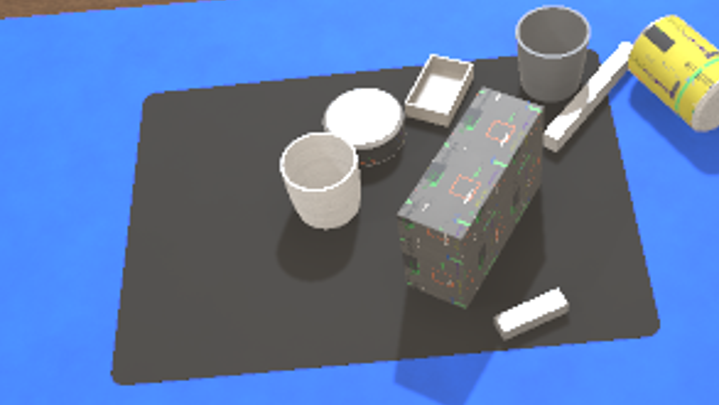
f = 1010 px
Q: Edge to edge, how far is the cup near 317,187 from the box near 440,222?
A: 8 centimetres
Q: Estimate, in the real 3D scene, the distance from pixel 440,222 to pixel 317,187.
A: 22 centimetres
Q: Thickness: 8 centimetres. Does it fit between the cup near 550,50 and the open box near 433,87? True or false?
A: False
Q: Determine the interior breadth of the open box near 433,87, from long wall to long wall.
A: 5 centimetres
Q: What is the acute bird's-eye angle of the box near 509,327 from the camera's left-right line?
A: 23°
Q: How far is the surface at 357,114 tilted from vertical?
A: 90°
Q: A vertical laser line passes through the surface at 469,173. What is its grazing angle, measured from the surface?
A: 90°
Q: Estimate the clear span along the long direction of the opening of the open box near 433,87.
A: 7 centimetres
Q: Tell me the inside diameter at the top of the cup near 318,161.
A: 7 centimetres
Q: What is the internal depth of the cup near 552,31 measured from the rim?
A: 7 centimetres
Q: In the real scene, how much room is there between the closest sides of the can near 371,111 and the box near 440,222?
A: 9 centimetres
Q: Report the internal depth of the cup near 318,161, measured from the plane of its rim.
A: 6 centimetres
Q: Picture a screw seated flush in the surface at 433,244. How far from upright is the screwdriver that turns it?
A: 89°
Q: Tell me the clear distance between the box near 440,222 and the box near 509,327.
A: 3 centimetres
